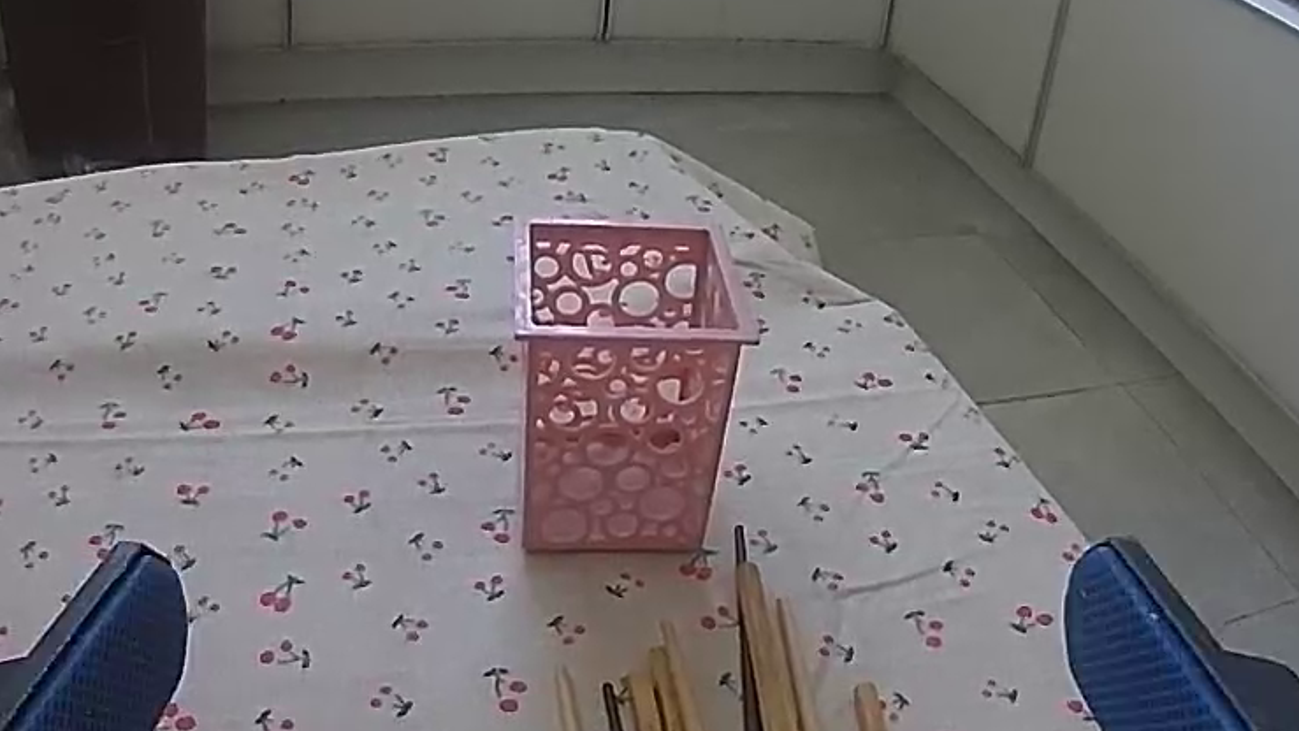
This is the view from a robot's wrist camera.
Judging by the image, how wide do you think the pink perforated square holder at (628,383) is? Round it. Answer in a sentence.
A gripper closing on the pink perforated square holder at (628,383) needs an opening of about 7 cm.
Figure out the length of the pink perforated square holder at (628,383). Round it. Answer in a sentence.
The maximum extent of the pink perforated square holder at (628,383) is roughly 12 cm.
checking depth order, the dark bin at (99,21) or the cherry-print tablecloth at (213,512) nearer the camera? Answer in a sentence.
Looking at the dark bin at (99,21) and the cherry-print tablecloth at (213,512), the camera sits closer to the cherry-print tablecloth.
